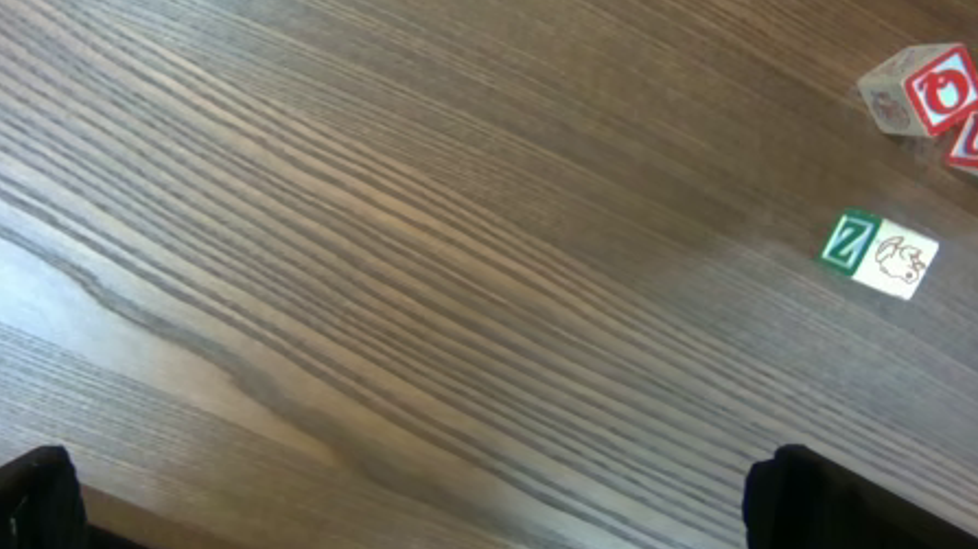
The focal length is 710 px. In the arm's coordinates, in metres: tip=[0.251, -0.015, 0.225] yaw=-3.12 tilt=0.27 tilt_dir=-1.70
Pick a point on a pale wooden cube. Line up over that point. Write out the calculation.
Pale wooden cube: at (922, 90)
Going straight down, the gripper lands at: (404, 210)
Offset right in the image ~ 0.220 m
Offset up in the image ~ 0.056 m
Image right, in the arm's axes = (cos(yaw), sin(yaw)) = (cos(-3.12), sin(-3.12)) = (-1.000, -0.022)
Image up, in the arm's axes = (-sin(yaw), cos(yaw)) = (0.022, -1.000)
Move = offset right * image right + offset up * image up = 0.220 * (-1.000, -0.022) + 0.056 * (0.022, -1.000) = (-0.219, -0.061) m
Goal = tip + move = (0.251, -0.015) + (-0.219, -0.061) = (0.032, -0.076) m
Length of the move = sqrt((-0.219)**2 + (-0.061)**2) = 0.227 m
Already lined up (within 0.02 m)? 0.227 >= 0.02, so no
